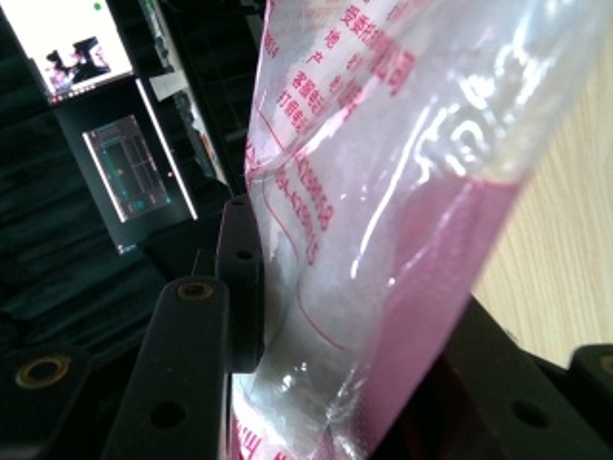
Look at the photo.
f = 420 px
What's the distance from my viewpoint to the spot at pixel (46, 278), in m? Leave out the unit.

2.204

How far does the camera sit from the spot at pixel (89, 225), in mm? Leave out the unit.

2179

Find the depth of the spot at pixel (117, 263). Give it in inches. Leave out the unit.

88.5

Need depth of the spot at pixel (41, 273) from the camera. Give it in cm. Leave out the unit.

219.2

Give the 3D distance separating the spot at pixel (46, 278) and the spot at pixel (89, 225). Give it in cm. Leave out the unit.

40.2

